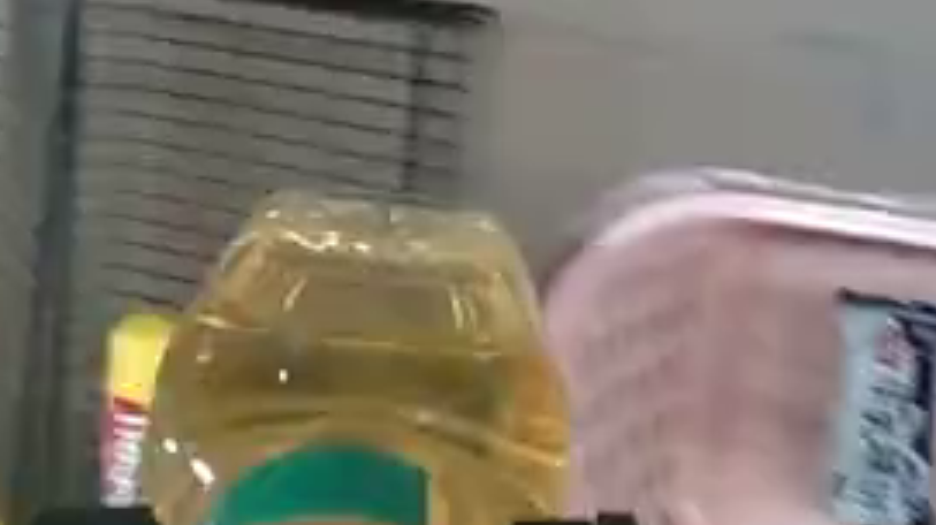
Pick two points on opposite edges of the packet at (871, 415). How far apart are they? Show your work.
Real size ≈ 3.6 cm
Edges: (834, 411), (933, 422)
Size in the image = √((933 - 834)² + (422 - 411)²) = 100 px
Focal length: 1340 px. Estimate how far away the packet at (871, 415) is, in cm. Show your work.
Distance from the camera = focal length × real size / size in the image = 1340 × 3.6 / 100 = 48.2 cm
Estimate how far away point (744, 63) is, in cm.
54.6
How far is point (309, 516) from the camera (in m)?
0.13
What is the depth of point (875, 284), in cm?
52.4
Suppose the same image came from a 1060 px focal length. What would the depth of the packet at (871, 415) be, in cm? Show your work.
Distance from the camera = focal length × real size / size in the image = 1060 × 3.6 / 100 = 38.2 cm
